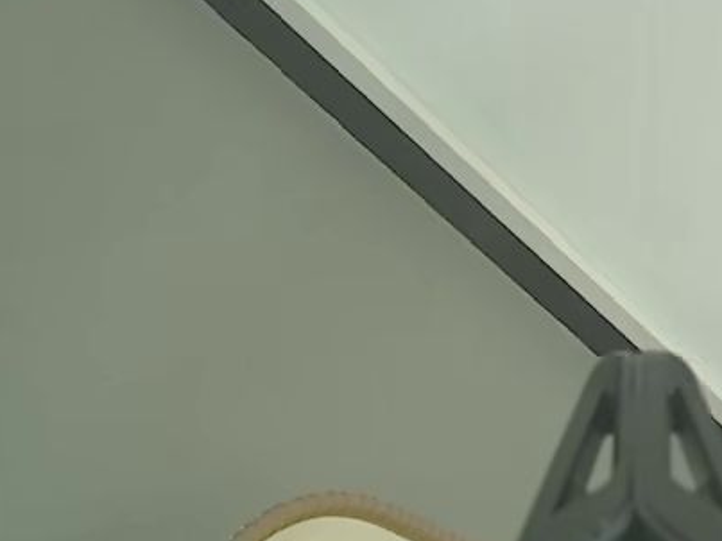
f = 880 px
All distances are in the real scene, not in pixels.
Q: How far apart, point to point, are the spot at (369, 72) and the spot at (581, 144)?
A: 0.173 m
Q: Now find how far the spot at (636, 99) is from the spot at (314, 122).
A: 0.263 m
Q: Estimate the camera's range to the spot at (328, 294).
A: 0.681 m
Q: Distance of the spot at (636, 99) from the lens?
A: 0.645 m
Q: Say the depth of the spot at (581, 144).
A: 0.685 m
Q: What's the range from the camera to the spot at (208, 97)?
A: 0.711 m
